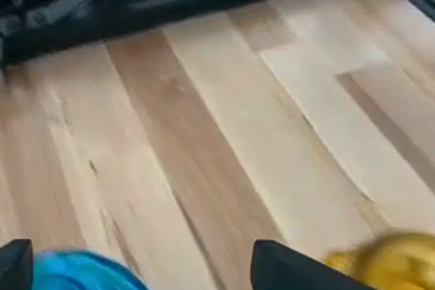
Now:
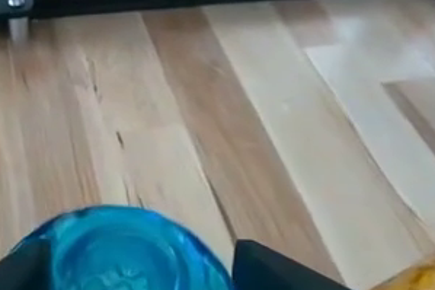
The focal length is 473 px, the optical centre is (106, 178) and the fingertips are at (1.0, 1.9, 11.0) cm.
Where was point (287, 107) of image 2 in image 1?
[245, 112]
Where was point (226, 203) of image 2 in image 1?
[192, 213]
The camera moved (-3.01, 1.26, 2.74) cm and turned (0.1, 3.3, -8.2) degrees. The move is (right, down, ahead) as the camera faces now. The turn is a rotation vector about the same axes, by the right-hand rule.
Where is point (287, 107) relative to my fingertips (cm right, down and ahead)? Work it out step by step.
Same point in image 1: (245, 112)
Lens distortion: small
Without the rotation = (245, 112) rotated by (-0.1, -3.3, 8.2) degrees = (224, 132)
Disparity in x = 224 - 287 = -63 px
Pixels from centre = 224 - 106 = 118 px
Depth = (focal length · move right - pixels from centre · move ahead) / disparity = (473 · (-3.01) - 118 · 2.74) / (-63) = (-1423.73 - 323.32) / (-63) = -1747.05 / (-63) = 27.7 cm
Right of the camera = (x - centre x) · depth / focal length = (287 - 106) · 27.7 / 473 = 10.6 cm
Down from the camera = (y - centre y) · depth / focal length = (107 - 178) · 27.7 / 473 = -4.2 cm
Offset = (right, down, depth) - fingertips = (10.6, -4.2, 27.7) - (1.0, 1.9, 11.0) = (9.6, -6.1, 16.7) cm
Is that point where the fingertips would close? no
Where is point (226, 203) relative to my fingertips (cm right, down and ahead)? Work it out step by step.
Same point in image 1: (192, 213)
Lens distortion: small
Without the rotation = (192, 213) rotated by (-0.1, -3.3, 8.2) degrees = (158, 223)
Disparity in x = 158 - 226 = -68 px
Pixels from centre = 158 - 106 = 52 px
Depth = (focal length · move right - pixels from centre · move ahead) / disparity = (473 · (-3.01) - 52 · 2.74) / (-68) = (-1423.73 - 142.48) / (-68) = -1566.21 / (-68) = 23.0 cm
Right of the camera = (x - centre x) · depth / focal length = (226 - 106) · 23.0 / 473 = 5.8 cm
Down from the camera = (y - centre y) · depth / focal length = (203 - 178) · 23.0 / 473 = 1.2 cm
Offset = (right, down, depth) - fingertips = (5.8, 1.2, 23.0) - (1.0, 1.9, 11.0) = (4.8, -0.7, 12.0) cm
Is that point where the fingertips would close? no
